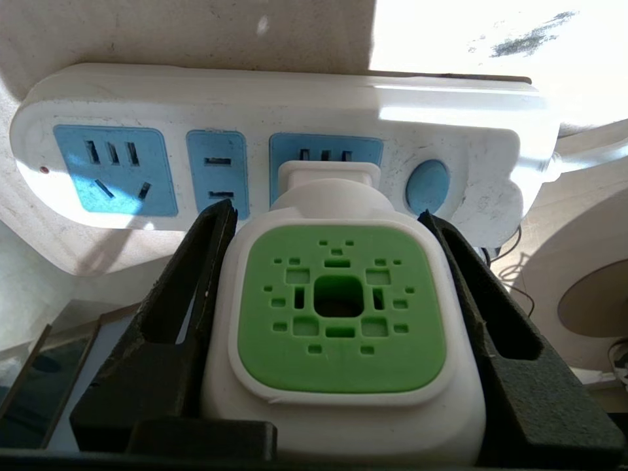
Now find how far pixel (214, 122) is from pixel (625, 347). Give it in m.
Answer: about 1.783 meters
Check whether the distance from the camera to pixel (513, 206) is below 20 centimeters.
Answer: yep
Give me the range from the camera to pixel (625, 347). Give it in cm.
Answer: about 148.1 centimeters
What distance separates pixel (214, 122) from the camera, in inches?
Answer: about 5.3 inches
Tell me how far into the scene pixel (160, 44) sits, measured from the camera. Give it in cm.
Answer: about 14.1 centimeters
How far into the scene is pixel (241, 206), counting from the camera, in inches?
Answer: about 5.8 inches
